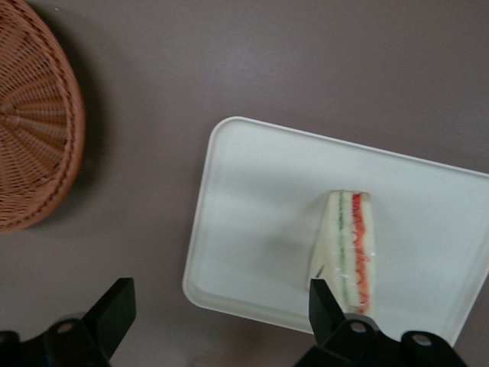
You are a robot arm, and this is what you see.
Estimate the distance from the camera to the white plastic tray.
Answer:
377 mm
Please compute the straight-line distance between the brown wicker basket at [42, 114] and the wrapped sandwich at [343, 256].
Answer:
392 mm
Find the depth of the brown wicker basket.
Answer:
360 mm
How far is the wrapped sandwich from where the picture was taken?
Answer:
317 mm
